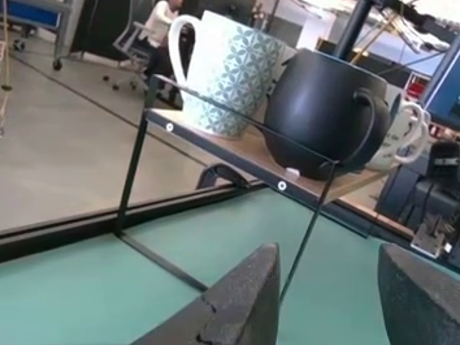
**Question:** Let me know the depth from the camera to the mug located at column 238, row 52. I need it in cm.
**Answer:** 37.5 cm.

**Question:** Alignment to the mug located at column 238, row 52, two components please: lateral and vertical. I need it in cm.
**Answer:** Left: 5.9 cm / up: 4.1 cm.

